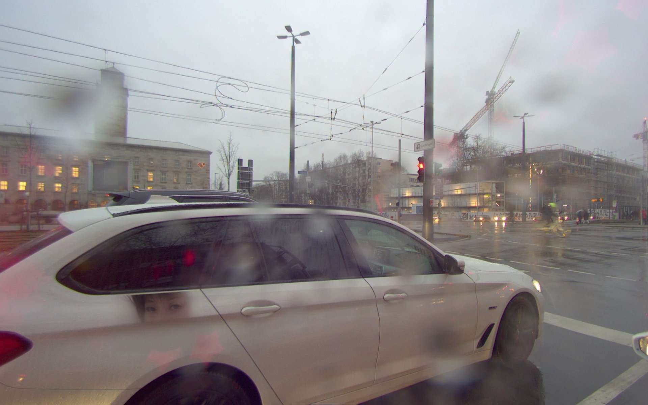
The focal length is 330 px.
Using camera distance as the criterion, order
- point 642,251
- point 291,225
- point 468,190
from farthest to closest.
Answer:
point 468,190
point 642,251
point 291,225

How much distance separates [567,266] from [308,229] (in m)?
8.46

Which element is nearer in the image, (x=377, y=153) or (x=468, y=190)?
(x=377, y=153)

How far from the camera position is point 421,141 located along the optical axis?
48.5 feet

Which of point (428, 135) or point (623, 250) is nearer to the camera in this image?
point (623, 250)

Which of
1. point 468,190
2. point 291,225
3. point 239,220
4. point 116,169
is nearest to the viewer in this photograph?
point 239,220

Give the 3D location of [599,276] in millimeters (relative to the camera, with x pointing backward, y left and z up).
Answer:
(-7031, -5783, -1463)

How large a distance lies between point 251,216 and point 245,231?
0.32 feet

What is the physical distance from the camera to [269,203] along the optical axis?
89.6 inches

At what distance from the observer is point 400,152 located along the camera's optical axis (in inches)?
600

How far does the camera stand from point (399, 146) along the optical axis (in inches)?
597

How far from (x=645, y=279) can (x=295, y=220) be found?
8377 millimetres

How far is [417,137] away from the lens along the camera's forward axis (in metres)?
14.9

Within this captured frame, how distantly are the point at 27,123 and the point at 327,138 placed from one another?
53.6 feet

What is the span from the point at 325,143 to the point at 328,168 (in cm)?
174

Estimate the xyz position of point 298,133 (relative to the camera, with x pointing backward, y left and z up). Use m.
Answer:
(-23.19, 1.93, 4.77)

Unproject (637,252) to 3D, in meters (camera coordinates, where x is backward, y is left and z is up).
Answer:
(-10.76, -10.06, -1.48)

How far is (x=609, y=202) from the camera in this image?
2370 inches

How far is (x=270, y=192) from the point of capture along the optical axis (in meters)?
2.32

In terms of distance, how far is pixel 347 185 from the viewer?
5343cm

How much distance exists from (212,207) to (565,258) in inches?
418

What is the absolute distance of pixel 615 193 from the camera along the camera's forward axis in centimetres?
6538

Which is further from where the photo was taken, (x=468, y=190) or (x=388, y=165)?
(x=468, y=190)
